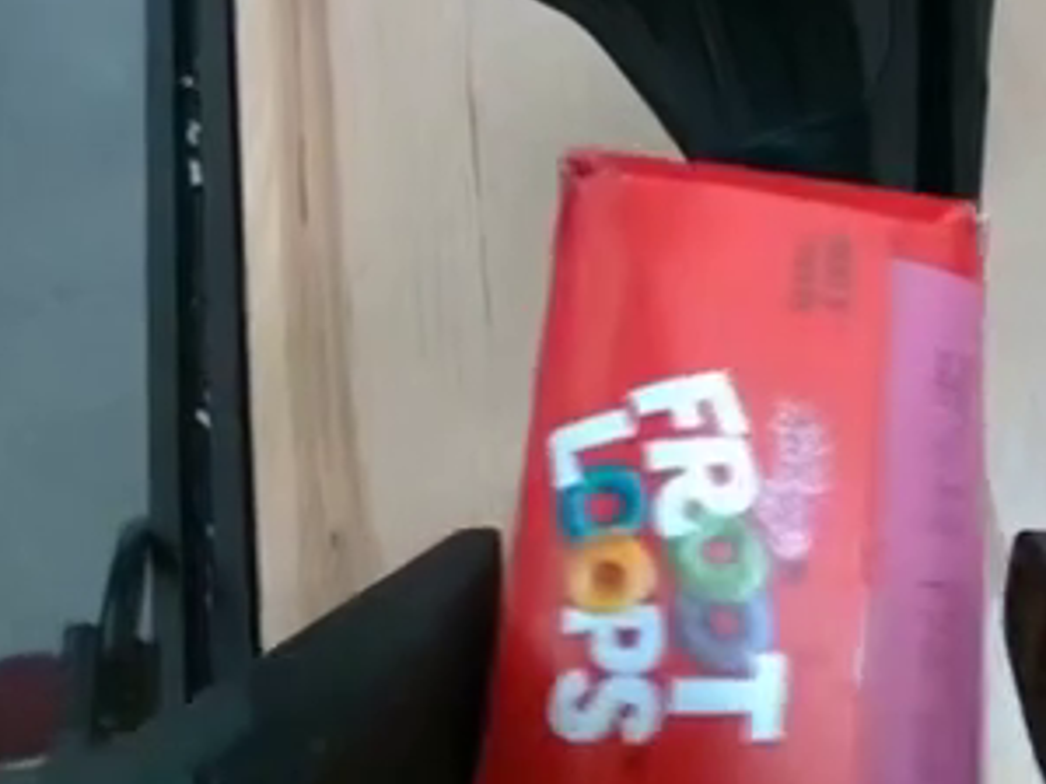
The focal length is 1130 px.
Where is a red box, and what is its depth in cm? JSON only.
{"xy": [729, 782], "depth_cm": 7.8}
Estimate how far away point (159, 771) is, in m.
0.06
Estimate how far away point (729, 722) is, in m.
0.08
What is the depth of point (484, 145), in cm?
24.7
